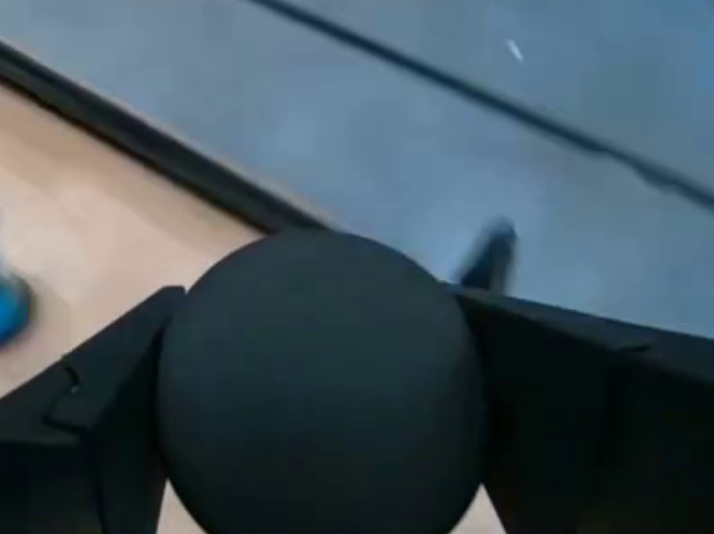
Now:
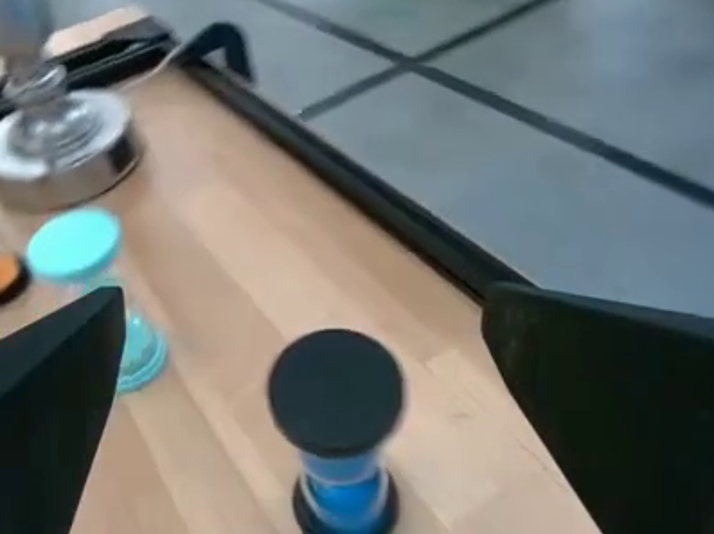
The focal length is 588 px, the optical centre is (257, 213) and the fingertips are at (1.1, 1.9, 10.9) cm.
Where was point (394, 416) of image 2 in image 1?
out of view
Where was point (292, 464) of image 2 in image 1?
out of view
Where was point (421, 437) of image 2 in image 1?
[47, 247]
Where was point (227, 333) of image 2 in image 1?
out of view
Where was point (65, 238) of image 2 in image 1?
out of view
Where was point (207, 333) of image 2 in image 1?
out of view
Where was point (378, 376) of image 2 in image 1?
out of view
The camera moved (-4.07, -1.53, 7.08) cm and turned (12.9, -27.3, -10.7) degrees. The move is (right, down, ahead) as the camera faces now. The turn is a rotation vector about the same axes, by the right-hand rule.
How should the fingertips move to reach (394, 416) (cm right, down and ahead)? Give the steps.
In image 1: out of view, so can't triangulate
Depth by eye ~ 18.5 cm
Right of the camera = (x - centre x) * depth / focal length = (394 - 257) * 18.5 / 588 = 4.3 cm
Down from the camera = (y - centre y) * depth / focal length = (416 - 213) * 18.5 / 588 = 6.4 cm
From the fingertips = (right, down, depth) - fingertips = (4.3, 6.4, 18.5) - (1.1, 1.9, 10.9) = (3.2, 4.5, 7.6) cm
If I closed now, would that point be between the fingertips? no
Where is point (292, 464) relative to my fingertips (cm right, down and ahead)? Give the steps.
In image 1: out of view, so can't triangulate
Depth by eye ~ 27.9 cm
Right of the camera = (x - centre x) * depth / focal length = (292 - 257) * 27.9 / 588 = 1.7 cm
Down from the camera = (y - centre y) * depth / focal length = (464 - 213) * 27.9 / 588 = 11.9 cm
From the fingertips = (right, down, depth) - fingertips = (1.7, 11.9, 27.9) - (1.1, 1.9, 10.9) = (0.6, 10.0, 17.0) cm
If I closed now, would that point be between the fingertips? no
